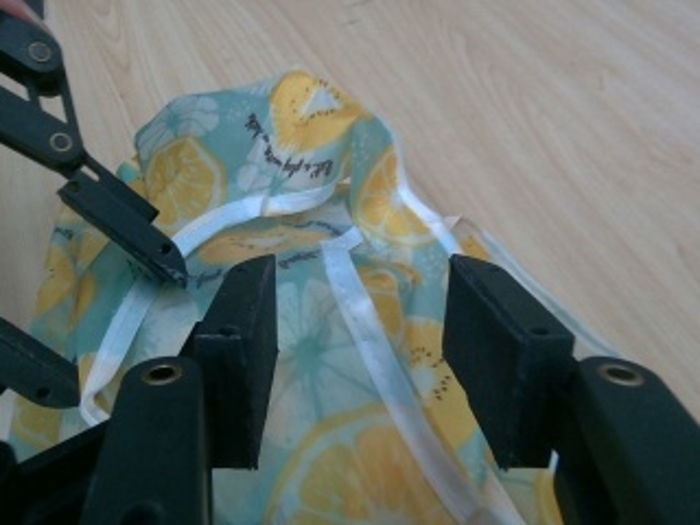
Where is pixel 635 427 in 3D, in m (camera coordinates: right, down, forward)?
(0.034, 0.020, 0.059)

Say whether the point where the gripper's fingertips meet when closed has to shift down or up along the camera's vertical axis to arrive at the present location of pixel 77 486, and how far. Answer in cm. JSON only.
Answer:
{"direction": "down", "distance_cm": 2.4}

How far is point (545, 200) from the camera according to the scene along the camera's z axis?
0.918 feet

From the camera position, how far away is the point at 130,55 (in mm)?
351

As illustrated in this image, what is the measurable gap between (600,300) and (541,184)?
0.252 ft

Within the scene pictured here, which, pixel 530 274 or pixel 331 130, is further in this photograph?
pixel 530 274

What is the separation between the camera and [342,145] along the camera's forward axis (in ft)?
0.617

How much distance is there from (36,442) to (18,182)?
0.178 meters

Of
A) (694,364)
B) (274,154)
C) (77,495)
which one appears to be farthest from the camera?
(694,364)

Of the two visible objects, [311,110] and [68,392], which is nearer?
[68,392]

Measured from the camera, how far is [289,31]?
1.188ft

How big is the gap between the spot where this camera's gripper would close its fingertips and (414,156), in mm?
202

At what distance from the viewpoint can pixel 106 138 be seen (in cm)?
30.7

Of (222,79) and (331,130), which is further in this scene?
(222,79)

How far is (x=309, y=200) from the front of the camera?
0.619ft

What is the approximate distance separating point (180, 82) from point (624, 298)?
31.2 cm

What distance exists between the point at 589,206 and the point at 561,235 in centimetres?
2.8

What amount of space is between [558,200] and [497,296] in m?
0.221

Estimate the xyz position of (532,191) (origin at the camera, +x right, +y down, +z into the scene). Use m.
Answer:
(0.106, -0.042, 0.283)

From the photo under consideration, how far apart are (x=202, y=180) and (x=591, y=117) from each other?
258 mm

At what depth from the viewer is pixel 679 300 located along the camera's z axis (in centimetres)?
24.7

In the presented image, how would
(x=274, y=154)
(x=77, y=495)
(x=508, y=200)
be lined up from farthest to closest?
1. (x=508, y=200)
2. (x=274, y=154)
3. (x=77, y=495)

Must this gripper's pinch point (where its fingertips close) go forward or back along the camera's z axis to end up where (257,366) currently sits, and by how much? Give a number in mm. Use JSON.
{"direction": "back", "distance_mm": 34}

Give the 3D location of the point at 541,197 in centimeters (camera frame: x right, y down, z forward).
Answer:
(11.0, -3.7, 28.0)

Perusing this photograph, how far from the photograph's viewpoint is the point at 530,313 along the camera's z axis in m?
0.079

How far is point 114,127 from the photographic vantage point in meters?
0.311

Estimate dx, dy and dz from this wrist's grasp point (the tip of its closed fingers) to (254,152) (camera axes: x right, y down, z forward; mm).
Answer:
(-40, -49, 71)
